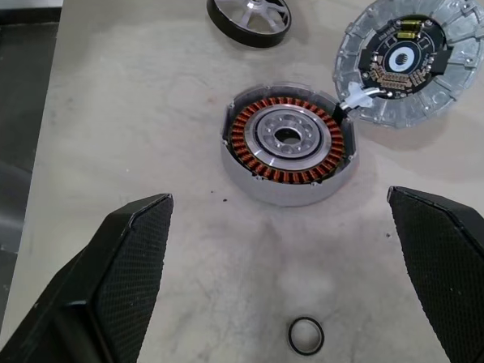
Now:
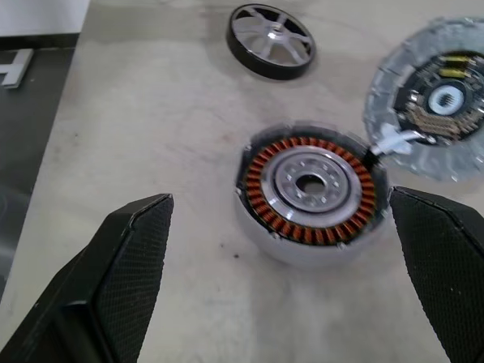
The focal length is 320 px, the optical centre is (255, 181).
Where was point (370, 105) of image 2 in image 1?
[339, 66]
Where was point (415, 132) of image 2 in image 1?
[376, 88]
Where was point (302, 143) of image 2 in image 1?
[280, 101]
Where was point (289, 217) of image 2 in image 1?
[270, 164]
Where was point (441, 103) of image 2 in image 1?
[398, 62]
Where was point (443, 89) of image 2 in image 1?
[399, 49]
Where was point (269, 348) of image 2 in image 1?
[256, 270]
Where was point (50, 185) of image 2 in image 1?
[51, 146]
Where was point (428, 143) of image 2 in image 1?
[387, 96]
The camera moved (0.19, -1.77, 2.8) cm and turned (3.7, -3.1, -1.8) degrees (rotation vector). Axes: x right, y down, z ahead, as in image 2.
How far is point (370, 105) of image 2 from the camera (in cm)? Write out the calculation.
Same point in image 1: (339, 66)
Lens distortion: small
With the camera's turn undone = (339, 66) rotated by (-3.7, 3.1, 1.8) degrees = (359, 90)
Shift in y = 90 - 105 = -15 px
Pixels from centre = 90 - 181 = -91 px
Depth = (focal length * move down - pixels from centre * move ahead) / shift = (320 * (-1.77) - (-91) * 2.8) / (-15) = (-566.4 - (-254.8)) / (-15) = -311.6 / (-15) = 20.8 cm
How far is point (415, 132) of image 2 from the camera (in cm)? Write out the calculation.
Same point in image 1: (376, 88)
Lens distortion: small
With the camera's turn undone = (376, 88) rotated by (-3.7, 3.1, 1.8) degrees = (397, 112)
Shift in y = 112 - 132 = -20 px
Pixels from centre = 112 - 181 = -69 px
Depth = (focal length * move down - pixels from centre * move ahead) / shift = (320 * (-1.77) - (-69) * 2.8) / (-20) = (-566.4 - (-193.2)) / (-20) = -373.2 / (-20) = 18.7 cm
